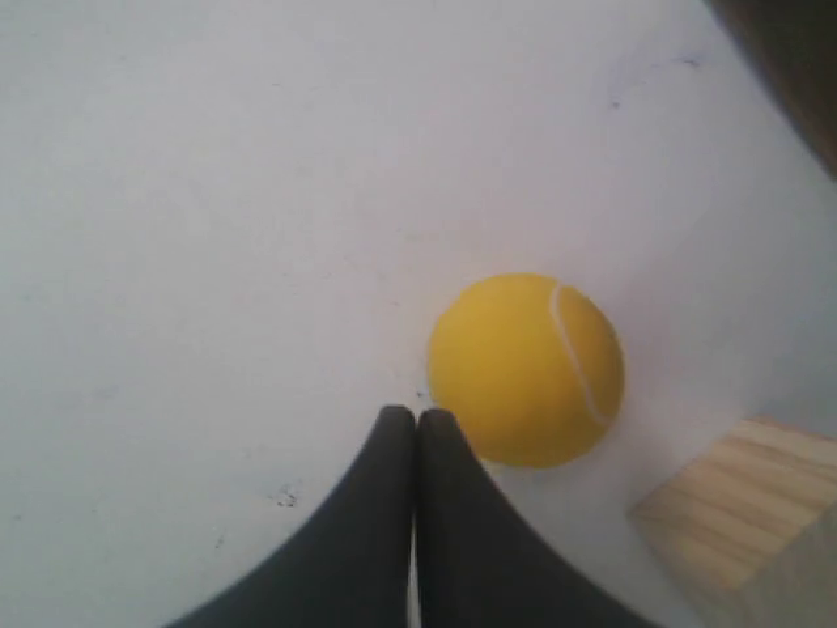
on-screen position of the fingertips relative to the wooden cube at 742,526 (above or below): above
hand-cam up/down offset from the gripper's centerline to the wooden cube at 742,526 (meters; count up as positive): -0.056
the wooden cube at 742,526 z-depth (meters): 0.184
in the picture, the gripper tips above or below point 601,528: above
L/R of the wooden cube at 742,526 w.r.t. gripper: right
